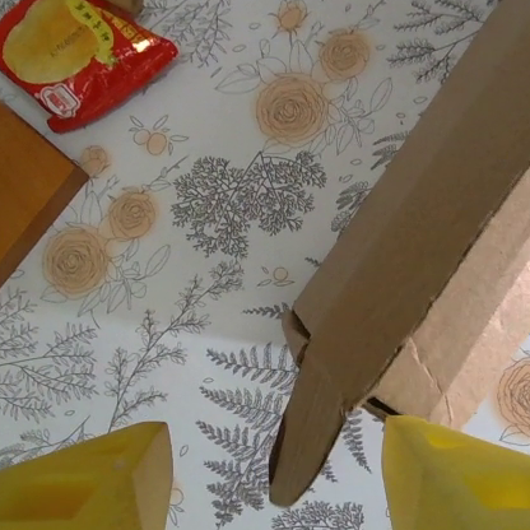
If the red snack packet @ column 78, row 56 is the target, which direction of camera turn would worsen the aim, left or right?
right

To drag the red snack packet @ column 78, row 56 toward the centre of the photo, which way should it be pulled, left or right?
right

